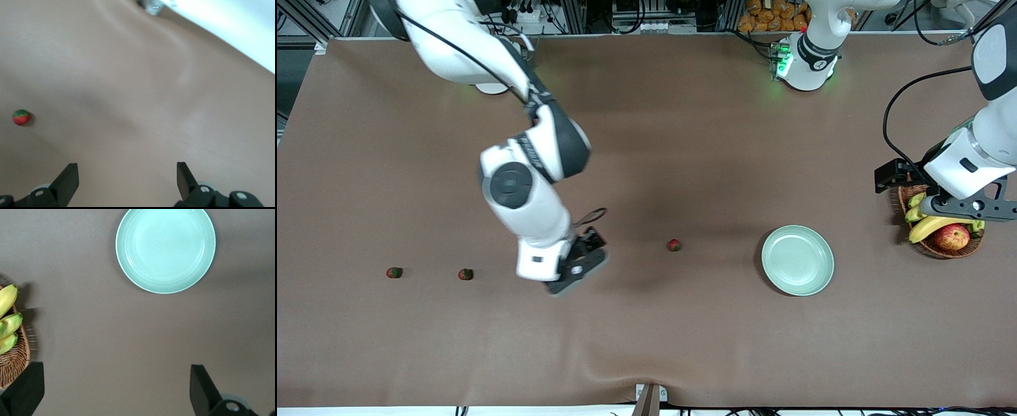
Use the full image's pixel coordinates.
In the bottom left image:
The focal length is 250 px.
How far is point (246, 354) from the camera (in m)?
0.566
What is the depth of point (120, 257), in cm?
51.0
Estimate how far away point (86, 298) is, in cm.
55.2
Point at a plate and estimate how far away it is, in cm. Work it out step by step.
Location: (166, 243)
Endpoints: (115, 243), (216, 243)
Span in pixels = 216 - 115 = 101 px
True span ≈ 20.2 cm
Distance from the camera = focal length * true span / span in pixels = 250 * 20.2 / 101 = 50.0 cm
